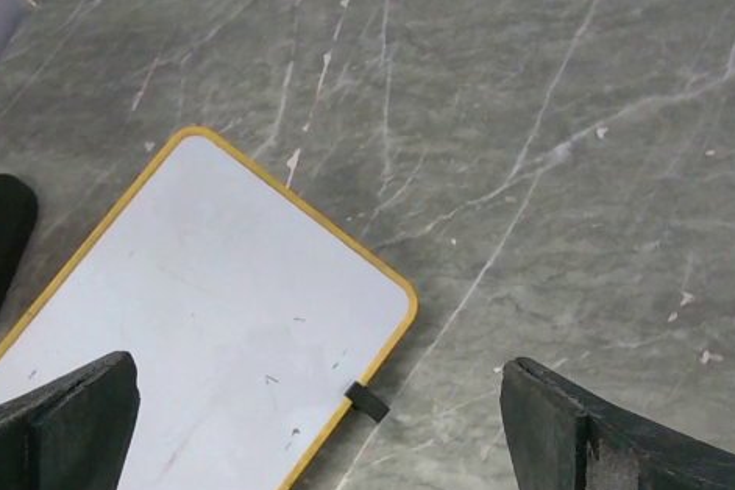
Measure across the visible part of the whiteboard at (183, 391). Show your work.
True span ≈ 20.9 cm
Edge pixels: (48, 287), (294, 477)
Span in pixels = √((294 − 48)² + (477 − 287)²) = 311 px
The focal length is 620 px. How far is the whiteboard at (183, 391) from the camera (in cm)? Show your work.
Depth = focal length × true span ÷ span in pixels = 620 × 20.9 ÷ 311 = 41.7 cm
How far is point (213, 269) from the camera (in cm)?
42.2
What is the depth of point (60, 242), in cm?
63.1
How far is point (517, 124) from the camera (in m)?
0.500
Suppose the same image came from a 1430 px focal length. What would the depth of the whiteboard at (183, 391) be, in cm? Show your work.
Depth = focal length × true span ÷ span in pixels = 1430 × 20.9 ÷ 311 = 96.1 cm
